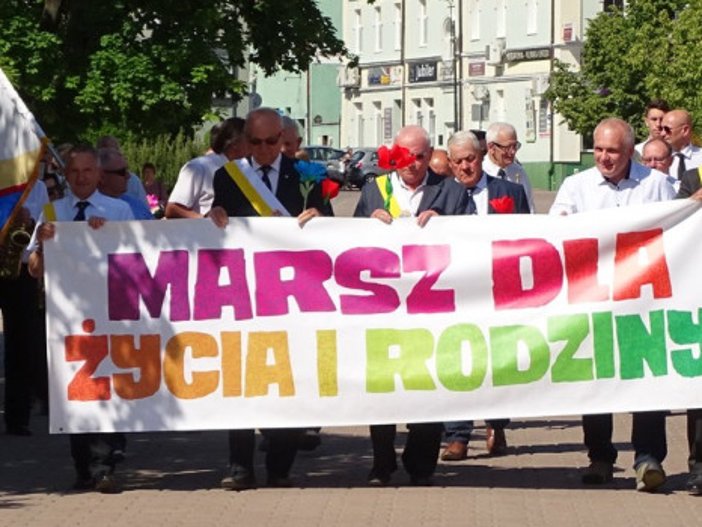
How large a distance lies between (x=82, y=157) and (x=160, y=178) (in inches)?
1203

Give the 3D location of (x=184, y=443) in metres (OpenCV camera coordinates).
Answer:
(-1.07, 1.16, 15.17)

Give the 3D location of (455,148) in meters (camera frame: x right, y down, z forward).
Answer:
(0.59, -0.65, 13.16)

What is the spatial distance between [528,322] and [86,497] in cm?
252

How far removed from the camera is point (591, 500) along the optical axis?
12.1 metres

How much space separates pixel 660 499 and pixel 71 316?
328 cm

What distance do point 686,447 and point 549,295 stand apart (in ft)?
8.60

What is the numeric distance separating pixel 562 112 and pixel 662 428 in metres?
66.5

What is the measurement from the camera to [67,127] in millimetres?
46693

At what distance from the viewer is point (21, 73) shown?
148 ft

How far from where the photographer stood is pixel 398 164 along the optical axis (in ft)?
45.2

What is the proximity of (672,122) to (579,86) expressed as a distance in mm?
64407

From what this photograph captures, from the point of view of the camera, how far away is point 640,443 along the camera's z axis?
41.1 feet

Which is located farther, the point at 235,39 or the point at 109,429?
the point at 235,39

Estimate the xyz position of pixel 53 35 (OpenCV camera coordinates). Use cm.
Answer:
(-581, -445, 4551)

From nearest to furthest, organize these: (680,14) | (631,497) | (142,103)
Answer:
1. (631,497)
2. (142,103)
3. (680,14)

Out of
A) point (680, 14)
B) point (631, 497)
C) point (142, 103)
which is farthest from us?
point (680, 14)

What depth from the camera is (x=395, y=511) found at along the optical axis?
11.7 metres

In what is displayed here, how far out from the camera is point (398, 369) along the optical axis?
41.3 feet

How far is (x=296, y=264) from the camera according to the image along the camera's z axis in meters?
12.7

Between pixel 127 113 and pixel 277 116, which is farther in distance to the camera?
pixel 127 113

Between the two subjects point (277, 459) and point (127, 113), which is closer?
point (277, 459)

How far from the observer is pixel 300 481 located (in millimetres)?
13044
